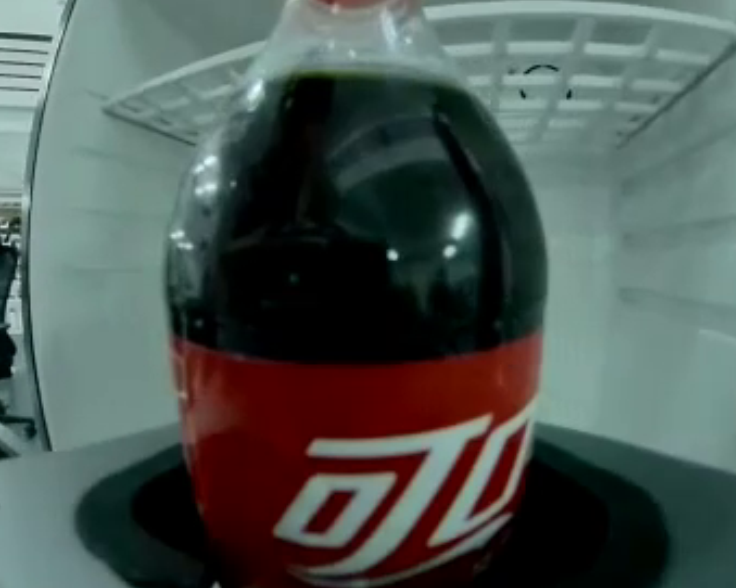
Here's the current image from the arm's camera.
[request] How far is point 79,339 from where the picture was taken, in centimetres? Use a full sentence.
[reply] Looking through the camera, point 79,339 is about 18.2 cm away.
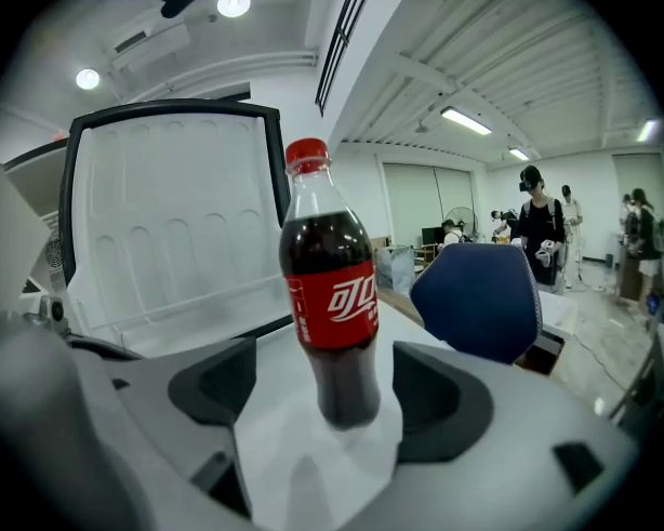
[request] How far is point 229,186 from where the picture was taken, in centimetres? Use a full sentence.
[reply] Looking through the camera, point 229,186 is about 22.9 cm away.
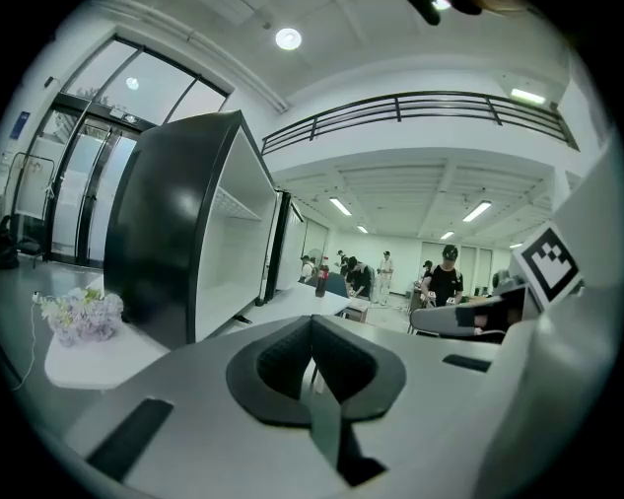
[request] How far is point 310,153 from where the picture was taken, in centimetres? Use a full sentence.
[reply] Looking through the camera, point 310,153 is about 214.0 cm away.
